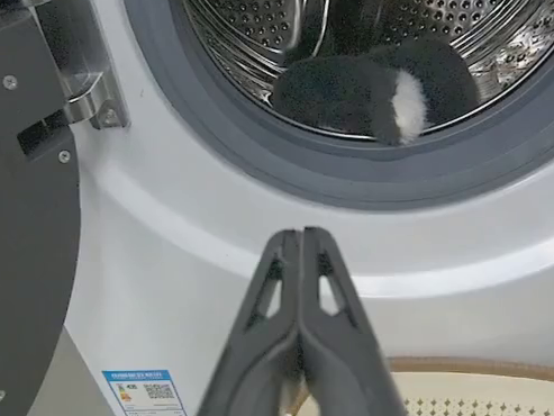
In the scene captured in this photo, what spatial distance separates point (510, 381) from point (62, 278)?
15.32 inches

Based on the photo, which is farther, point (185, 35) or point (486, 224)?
point (486, 224)

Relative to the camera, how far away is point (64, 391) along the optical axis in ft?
2.337

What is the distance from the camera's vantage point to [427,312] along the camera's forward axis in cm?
46.7

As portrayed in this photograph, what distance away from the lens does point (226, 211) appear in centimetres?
43.9

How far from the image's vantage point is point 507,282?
1.435ft

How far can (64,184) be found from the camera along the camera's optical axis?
0.348m

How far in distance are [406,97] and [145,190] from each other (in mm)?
234

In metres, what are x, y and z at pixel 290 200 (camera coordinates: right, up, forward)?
(0.009, 0.005, 0.429)

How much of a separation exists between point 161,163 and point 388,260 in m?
0.200

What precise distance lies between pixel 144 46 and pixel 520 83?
0.291 metres

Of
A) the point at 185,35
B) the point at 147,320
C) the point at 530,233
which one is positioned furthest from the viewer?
the point at 147,320

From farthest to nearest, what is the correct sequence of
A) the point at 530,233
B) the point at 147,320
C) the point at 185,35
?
1. the point at 147,320
2. the point at 530,233
3. the point at 185,35

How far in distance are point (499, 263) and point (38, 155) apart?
1.148 ft

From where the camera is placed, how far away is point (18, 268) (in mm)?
333

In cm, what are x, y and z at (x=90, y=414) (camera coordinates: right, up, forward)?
(-23.0, -25.4, 68.1)

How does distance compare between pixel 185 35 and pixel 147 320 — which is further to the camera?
pixel 147 320

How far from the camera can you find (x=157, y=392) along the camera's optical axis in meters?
0.571

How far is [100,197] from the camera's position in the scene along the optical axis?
41.5 cm

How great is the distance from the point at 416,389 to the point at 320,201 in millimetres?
217

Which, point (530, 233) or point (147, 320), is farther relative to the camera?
point (147, 320)

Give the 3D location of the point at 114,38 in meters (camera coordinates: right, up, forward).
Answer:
(-0.106, 0.109, 0.357)

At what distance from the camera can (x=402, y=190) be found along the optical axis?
16.49 inches
